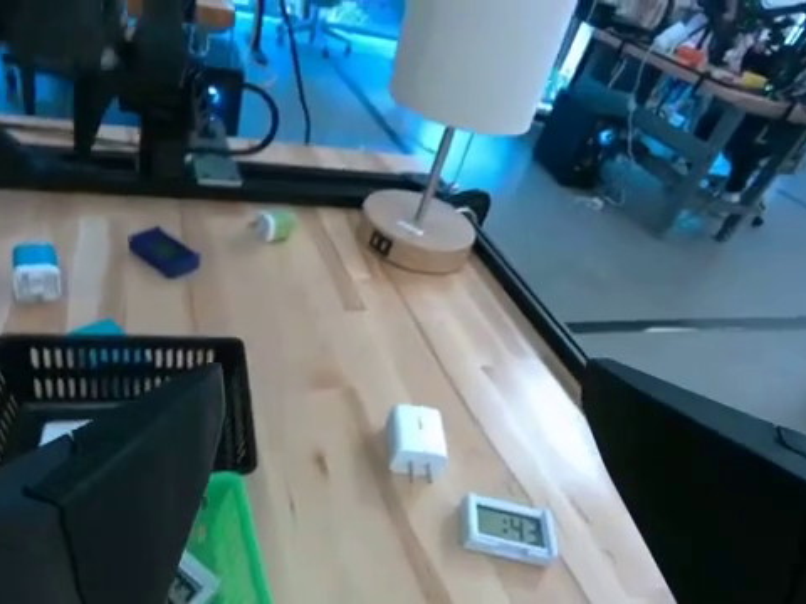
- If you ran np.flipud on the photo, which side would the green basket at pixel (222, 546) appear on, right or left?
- left
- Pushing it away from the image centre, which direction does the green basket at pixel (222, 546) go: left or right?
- left
